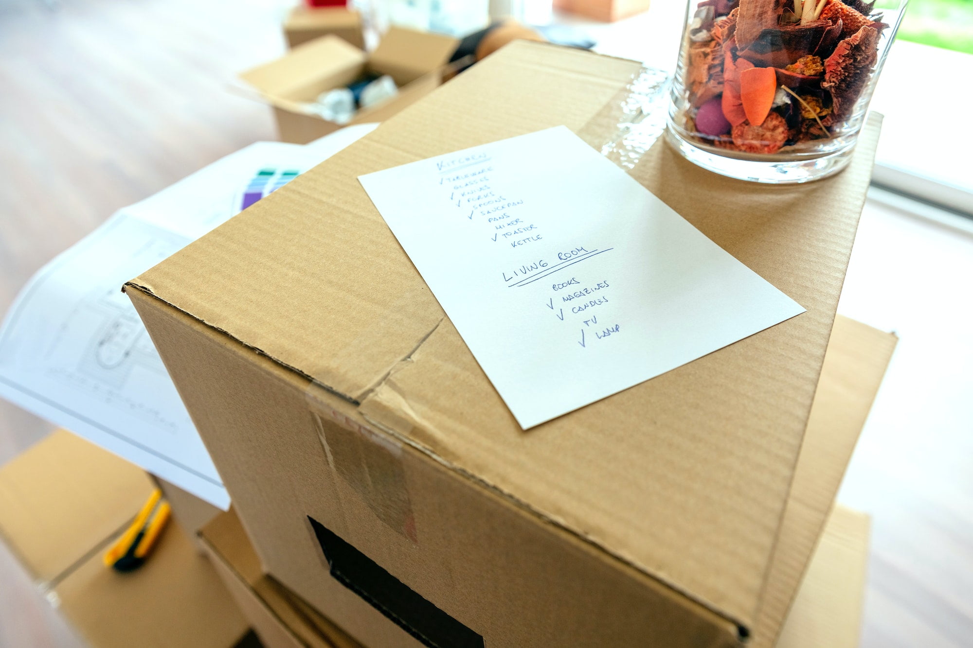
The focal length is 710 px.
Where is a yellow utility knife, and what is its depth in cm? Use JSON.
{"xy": [139, 535], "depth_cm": 70.3}
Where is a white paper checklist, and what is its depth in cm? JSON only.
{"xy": [565, 271], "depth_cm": 37.6}
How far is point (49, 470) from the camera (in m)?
0.763
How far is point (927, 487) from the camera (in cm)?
90.0
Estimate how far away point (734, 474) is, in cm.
28.8
